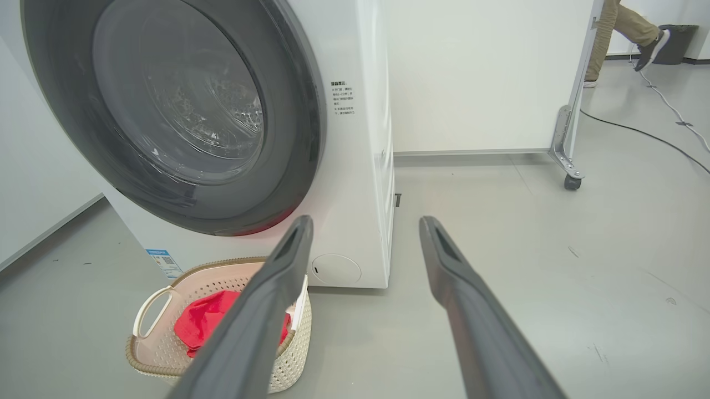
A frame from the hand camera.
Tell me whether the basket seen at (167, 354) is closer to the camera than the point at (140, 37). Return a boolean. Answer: false
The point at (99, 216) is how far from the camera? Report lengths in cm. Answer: approximately 111 cm
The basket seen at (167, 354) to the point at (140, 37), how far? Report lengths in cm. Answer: approximately 53 cm
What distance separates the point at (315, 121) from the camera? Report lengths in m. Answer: approximately 0.36 m
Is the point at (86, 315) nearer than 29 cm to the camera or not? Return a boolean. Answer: false
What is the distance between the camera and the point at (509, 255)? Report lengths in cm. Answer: approximately 69 cm
